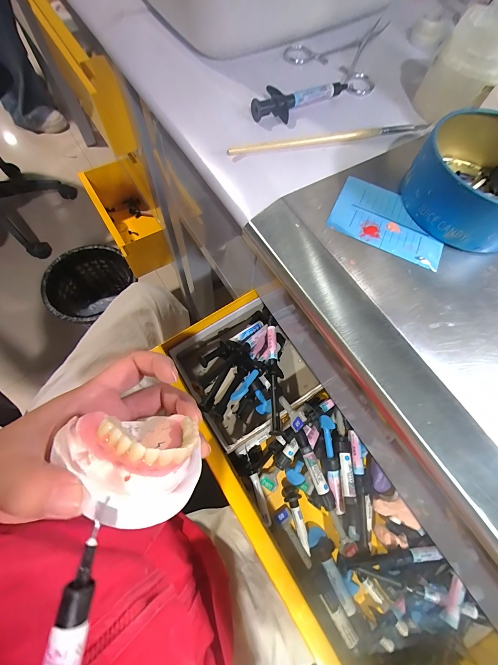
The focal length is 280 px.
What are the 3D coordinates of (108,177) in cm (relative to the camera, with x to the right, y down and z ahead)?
(-36.7, -40.2, 72.4)

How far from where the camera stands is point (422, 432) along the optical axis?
158 mm

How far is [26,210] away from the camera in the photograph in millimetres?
1191

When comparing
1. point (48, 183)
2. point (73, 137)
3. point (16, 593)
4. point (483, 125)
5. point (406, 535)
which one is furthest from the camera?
point (73, 137)

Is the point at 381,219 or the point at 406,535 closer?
the point at 381,219

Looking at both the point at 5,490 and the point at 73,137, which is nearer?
the point at 5,490

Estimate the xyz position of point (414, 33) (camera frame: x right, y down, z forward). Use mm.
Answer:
(180, -325, 303)

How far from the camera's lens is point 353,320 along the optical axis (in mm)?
177

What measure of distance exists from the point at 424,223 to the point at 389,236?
28 mm

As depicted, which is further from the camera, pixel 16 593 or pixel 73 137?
pixel 73 137

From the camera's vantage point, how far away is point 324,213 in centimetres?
20.3

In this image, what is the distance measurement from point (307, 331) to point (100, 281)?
3.027ft

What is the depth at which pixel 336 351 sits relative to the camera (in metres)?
0.180

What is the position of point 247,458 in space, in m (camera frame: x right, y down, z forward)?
(-0.002, 0.136, 0.301)

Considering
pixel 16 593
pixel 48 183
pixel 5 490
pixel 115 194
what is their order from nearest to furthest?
pixel 5 490, pixel 16 593, pixel 115 194, pixel 48 183

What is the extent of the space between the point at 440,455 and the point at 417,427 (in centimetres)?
1.8

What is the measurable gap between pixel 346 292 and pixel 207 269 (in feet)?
1.555

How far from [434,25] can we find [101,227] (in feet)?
4.407

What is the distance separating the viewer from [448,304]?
0.180 meters

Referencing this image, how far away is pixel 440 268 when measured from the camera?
0.191 m

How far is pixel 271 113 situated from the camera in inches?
9.49

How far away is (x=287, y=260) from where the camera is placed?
197 millimetres

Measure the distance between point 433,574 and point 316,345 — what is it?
24.5 centimetres
